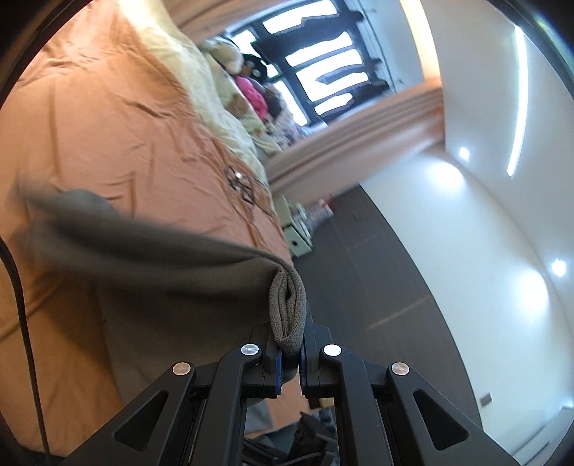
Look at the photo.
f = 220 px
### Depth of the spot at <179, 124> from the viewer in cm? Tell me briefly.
It's roughly 65 cm from the lens.

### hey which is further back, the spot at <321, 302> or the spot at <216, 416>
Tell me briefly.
The spot at <321, 302> is further.

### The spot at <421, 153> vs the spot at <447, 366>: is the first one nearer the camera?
No

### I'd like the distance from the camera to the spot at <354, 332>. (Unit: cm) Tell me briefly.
It's 150 cm away.

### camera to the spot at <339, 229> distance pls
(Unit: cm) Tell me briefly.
That's 196 cm.

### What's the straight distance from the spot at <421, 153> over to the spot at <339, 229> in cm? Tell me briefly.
127 cm

